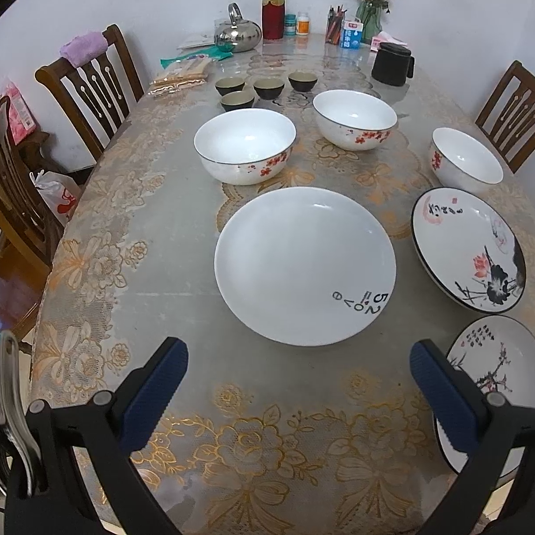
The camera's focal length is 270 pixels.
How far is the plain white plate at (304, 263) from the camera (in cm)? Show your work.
True size ≈ 17.6 cm
Edges: (214, 266), (396, 266)
Apparent size = 396 - 214 = 182 px
Distance from the camera = focal length × true size / apparent size = 270 × 17.6 / 182 = 26.1 cm
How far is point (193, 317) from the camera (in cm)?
25.0
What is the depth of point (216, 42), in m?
0.596
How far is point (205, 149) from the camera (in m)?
0.303
